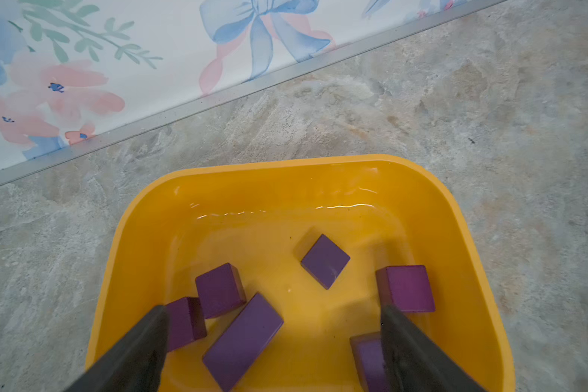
[request] Seen from the camera, to align the gripper with the cube near 325,261, should I move the gripper left or right?
A. right
B. left
[reply] A.
[request] If a loop walks image rows from top to bottom, which of the long bar or the cube near 325,261 does it hit first?
A. the long bar
B. the cube
[reply] B.
